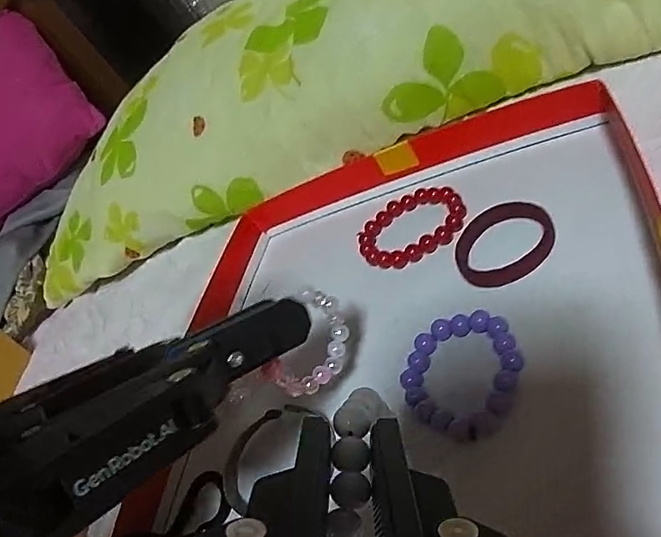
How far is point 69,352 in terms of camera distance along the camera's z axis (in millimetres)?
513

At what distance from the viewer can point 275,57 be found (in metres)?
0.399

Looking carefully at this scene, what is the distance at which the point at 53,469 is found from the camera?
0.100m

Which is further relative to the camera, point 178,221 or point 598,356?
point 178,221

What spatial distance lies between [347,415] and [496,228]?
6.27 inches

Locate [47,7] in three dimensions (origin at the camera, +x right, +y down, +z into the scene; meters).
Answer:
(-0.550, -0.513, 0.791)

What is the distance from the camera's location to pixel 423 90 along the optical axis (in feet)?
1.125

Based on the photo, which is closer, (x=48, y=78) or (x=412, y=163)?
(x=412, y=163)

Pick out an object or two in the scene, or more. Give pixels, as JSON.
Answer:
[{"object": "grey-and-white bead bracelet", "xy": [353, 462]}]

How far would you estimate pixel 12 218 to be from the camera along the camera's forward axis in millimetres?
790

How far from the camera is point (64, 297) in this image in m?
0.605

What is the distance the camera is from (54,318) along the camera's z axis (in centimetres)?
63.8

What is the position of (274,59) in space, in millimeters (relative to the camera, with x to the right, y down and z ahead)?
(-47, -174, 400)

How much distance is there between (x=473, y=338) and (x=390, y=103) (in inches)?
8.10

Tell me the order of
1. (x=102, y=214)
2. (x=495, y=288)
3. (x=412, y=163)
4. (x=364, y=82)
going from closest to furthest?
(x=495, y=288)
(x=412, y=163)
(x=364, y=82)
(x=102, y=214)

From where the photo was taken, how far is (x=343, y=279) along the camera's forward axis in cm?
29.9

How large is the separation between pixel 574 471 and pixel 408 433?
2.90 inches

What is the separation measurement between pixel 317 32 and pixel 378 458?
352 millimetres
